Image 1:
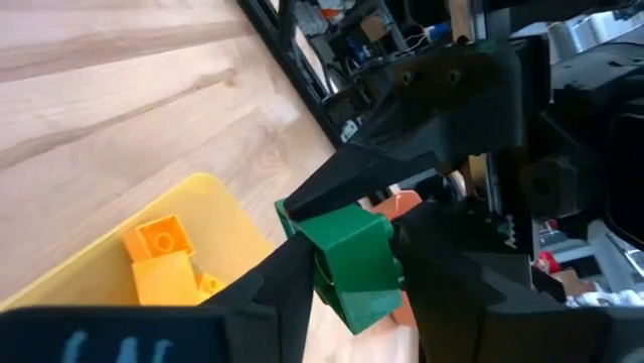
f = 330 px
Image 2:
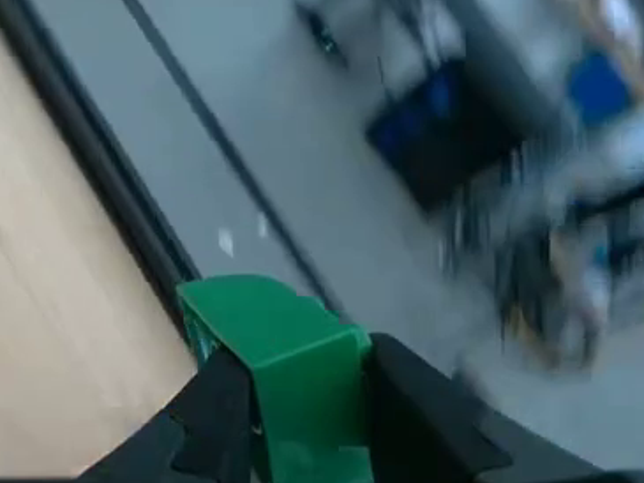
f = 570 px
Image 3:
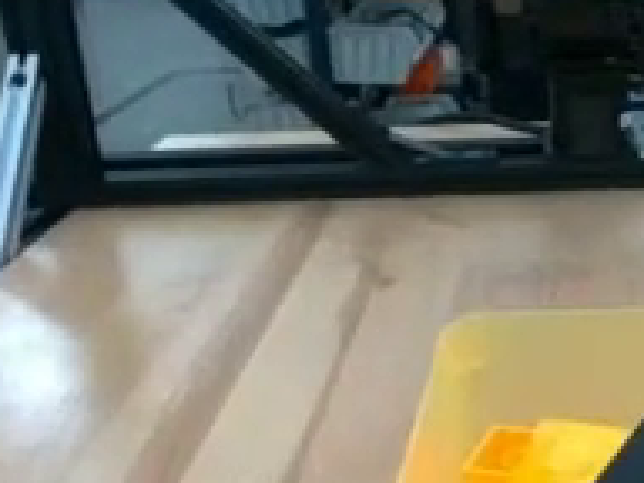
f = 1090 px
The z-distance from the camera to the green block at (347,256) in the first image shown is 3.4 inches.
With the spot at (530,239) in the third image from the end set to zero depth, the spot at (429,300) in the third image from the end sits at -2.0 inches.
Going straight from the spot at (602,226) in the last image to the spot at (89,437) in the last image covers 12.8 inches.
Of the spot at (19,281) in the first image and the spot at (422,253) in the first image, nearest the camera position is the spot at (422,253) in the first image.
